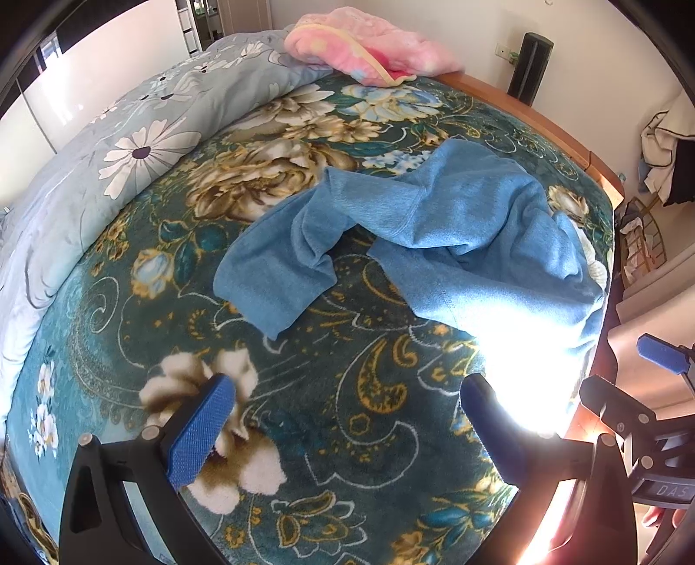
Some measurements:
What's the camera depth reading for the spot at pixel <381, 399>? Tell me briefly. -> I'd estimate 8.1 inches.
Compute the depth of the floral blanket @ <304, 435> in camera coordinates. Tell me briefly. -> Approximately 7.7 inches.
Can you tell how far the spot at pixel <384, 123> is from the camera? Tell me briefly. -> Estimated at 14.2 inches.
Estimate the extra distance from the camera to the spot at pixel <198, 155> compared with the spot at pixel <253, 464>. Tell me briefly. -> Estimated 6.4 inches.
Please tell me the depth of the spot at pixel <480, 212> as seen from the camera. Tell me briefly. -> The depth is 8.8 inches.
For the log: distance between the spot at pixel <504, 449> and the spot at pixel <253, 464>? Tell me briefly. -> roughly 7.8 inches
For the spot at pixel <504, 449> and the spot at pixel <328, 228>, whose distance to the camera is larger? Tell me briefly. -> The spot at pixel <328, 228>, by depth.
